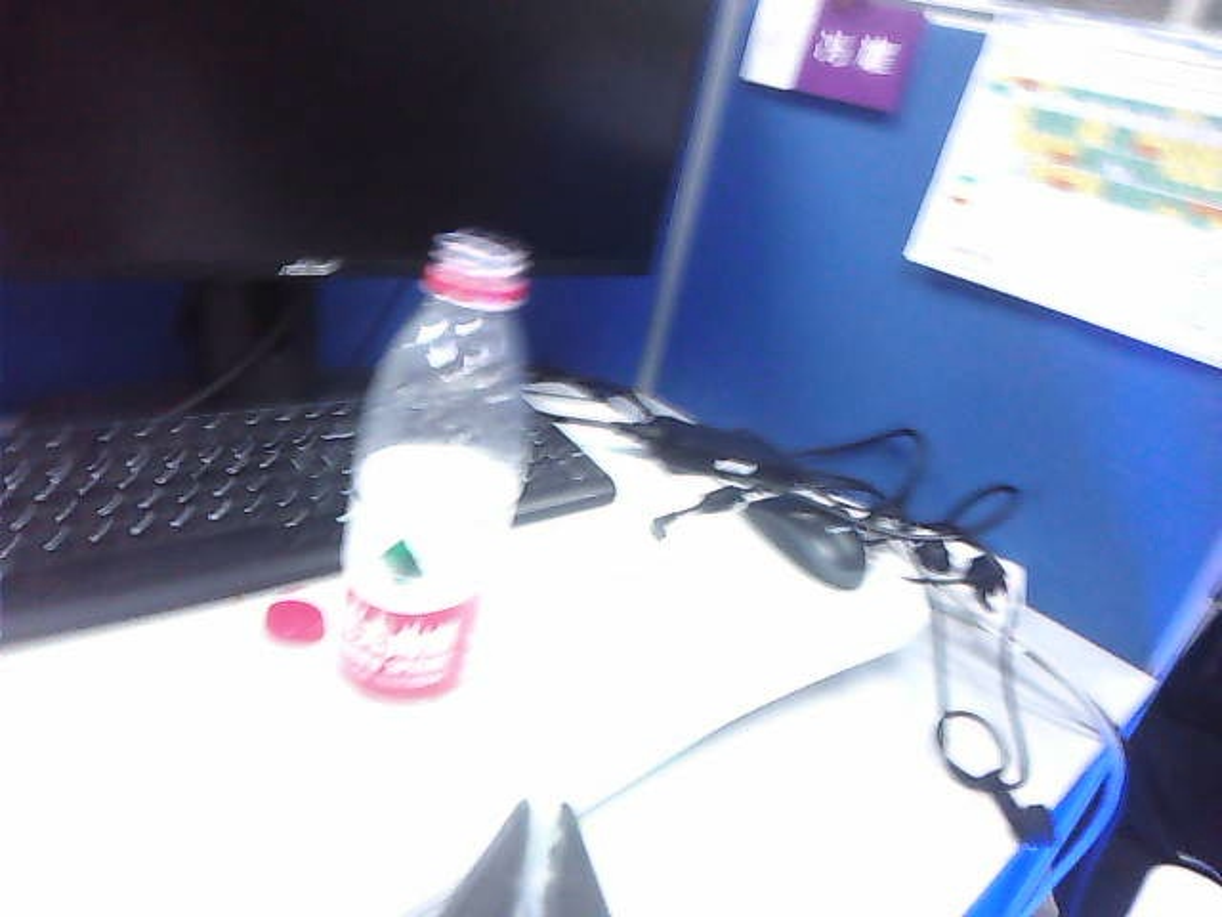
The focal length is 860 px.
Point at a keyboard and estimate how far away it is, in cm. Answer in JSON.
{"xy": [128, 516], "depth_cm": 43.8}
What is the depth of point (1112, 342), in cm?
67.1
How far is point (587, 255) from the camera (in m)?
0.67
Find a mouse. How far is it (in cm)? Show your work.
Location: (812, 535)
Endpoints: (762, 499), (863, 575)
Span in pixels = sqrt((863 - 762)^2 + (575 - 499)^2) = 126 px
True span: about 9.4 cm
Distance = focal length * true span / span in pixels = 860 * 9.4 / 126 = 64.2 cm
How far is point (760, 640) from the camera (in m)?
0.52
